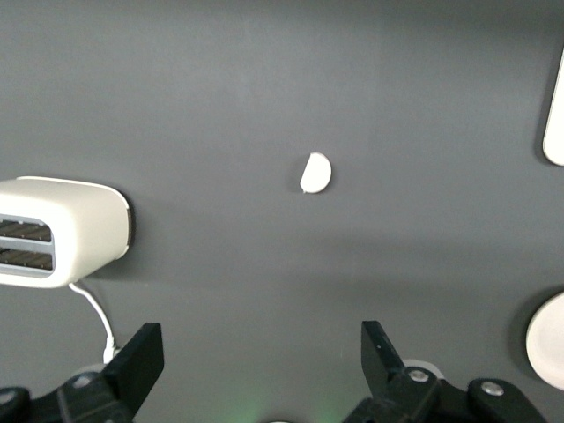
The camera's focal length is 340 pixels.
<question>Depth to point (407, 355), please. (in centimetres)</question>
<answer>The depth is 63.1 cm.</answer>
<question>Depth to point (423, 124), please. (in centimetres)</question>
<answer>The depth is 54.4 cm.</answer>
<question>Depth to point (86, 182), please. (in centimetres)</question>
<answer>The depth is 60.4 cm.</answer>
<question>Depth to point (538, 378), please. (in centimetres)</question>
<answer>The depth is 62.1 cm.</answer>
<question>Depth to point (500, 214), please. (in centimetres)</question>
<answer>The depth is 56.4 cm.</answer>
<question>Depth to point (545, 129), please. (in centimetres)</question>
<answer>The depth is 52.8 cm.</answer>
